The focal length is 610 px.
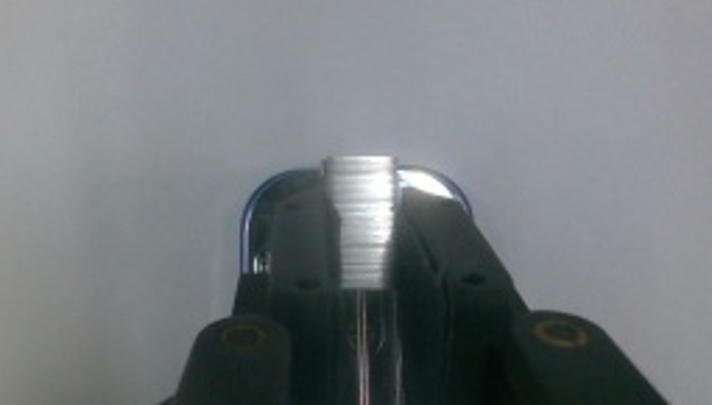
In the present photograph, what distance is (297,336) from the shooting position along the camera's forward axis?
0.247 feet

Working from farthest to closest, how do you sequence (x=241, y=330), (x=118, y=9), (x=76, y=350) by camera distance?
(x=118, y=9)
(x=76, y=350)
(x=241, y=330)

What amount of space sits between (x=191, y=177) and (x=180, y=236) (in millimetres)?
16

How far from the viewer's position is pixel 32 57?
16.9 cm

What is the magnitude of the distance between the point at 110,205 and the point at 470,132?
0.323ft

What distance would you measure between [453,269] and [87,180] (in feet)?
0.392

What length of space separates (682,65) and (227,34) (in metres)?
0.124

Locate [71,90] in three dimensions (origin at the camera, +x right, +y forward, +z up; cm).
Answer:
(-8.1, 16.7, 3.2)

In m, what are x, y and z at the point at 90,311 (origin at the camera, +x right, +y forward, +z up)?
(-0.069, 0.153, -0.028)

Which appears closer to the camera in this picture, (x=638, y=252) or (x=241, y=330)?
(x=241, y=330)

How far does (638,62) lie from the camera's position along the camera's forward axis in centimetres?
16.8

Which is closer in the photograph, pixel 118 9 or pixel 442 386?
pixel 442 386

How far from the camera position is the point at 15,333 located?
0.152 metres

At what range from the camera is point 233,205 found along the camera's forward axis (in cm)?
16.0

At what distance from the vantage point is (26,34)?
0.561ft

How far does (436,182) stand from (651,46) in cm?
7.1

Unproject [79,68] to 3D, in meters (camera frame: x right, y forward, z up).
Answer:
(-0.080, 0.169, 0.039)

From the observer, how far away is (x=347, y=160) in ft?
0.353

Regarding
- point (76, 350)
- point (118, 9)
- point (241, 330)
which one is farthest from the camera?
point (118, 9)

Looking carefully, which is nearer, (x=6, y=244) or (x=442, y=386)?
(x=442, y=386)

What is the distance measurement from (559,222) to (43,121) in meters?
0.143

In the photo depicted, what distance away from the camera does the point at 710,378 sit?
14.9 cm

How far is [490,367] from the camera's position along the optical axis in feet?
0.246
